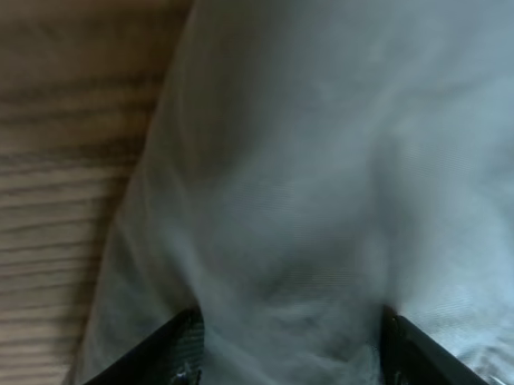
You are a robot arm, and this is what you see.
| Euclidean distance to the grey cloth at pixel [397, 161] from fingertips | 0.058 m |
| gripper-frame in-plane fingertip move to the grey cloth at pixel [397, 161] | 0.032 m to the right, then 0.034 m up |
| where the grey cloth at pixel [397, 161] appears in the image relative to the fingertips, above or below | above |
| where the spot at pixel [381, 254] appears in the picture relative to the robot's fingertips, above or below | above |
